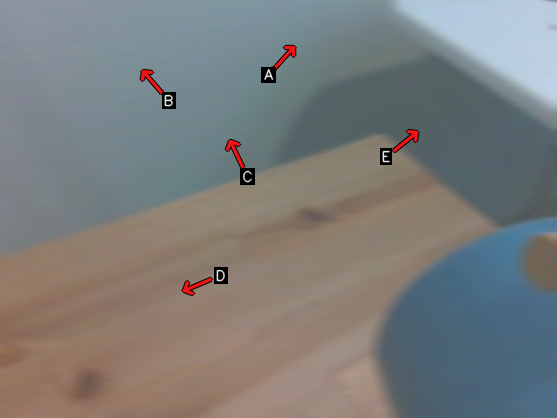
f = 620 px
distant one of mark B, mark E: Mark E.
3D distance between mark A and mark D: 51.2 cm.
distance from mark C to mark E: 39.5 cm.
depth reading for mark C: 87.5 cm.
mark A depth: 82.9 cm.
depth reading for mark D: 40.1 cm.
